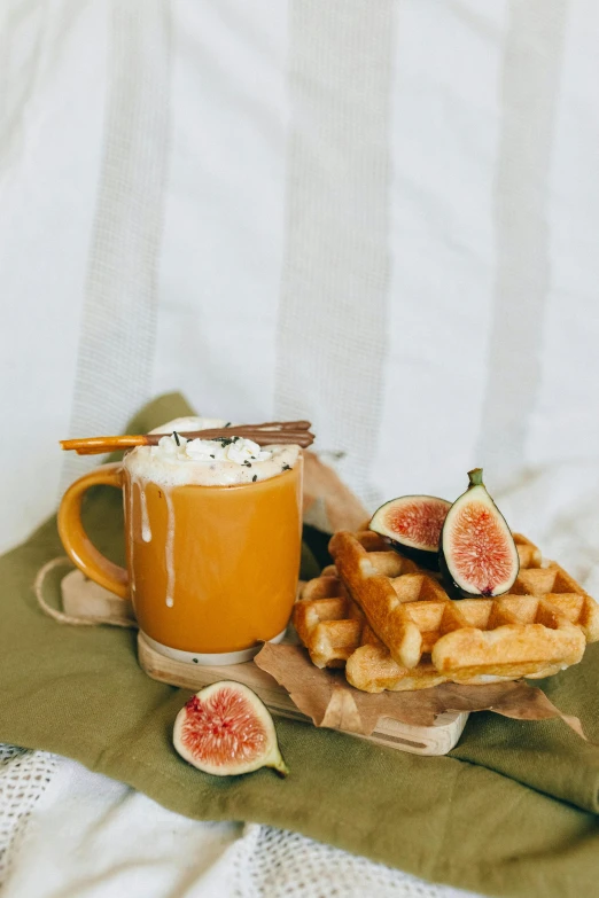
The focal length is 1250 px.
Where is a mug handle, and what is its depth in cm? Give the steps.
Position in the image: (82, 538)
Endpoints: (84, 474), (100, 585)
Span in the image = √((100 - 84)² + (585 - 474)²) = 112 px
Actual span ≈ 5.6 cm
Distance = focal length × actual span / span in the image = 1250 × 5.6 / 112 = 62.5 cm
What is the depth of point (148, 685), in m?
0.606
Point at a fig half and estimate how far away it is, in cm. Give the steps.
Position in the image: (477, 545)
Endpoints: (469, 471), (482, 594)
Span in the image = √((482 - 469)² + (594 - 471)²) = 124 px
Actual span ≈ 5.8 cm
Distance = focal length × actual span / span in the image = 1250 × 5.8 / 124 = 58.5 cm
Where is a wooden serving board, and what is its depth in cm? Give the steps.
Position in the image: (248, 674)
Endpoints: (65, 606), (448, 750)
Span in the image = √((448 - 65)² + (750 - 606)²) = 409 px
Actual span ≈ 19.4 cm
Distance = focal length × actual span / span in the image = 1250 × 19.4 / 409 = 59.3 cm
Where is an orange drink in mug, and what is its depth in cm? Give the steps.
Position in the image: (201, 540)
Endpoints: (160, 428), (249, 657)
Span in the image = √((249 - 160)² + (657 - 428)²) = 246 px
Actual span ≈ 11.5 cm
Distance = focal length × actual span / span in the image = 1250 × 11.5 / 246 = 58.4 cm
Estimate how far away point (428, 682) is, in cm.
56.2
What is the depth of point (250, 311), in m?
0.810
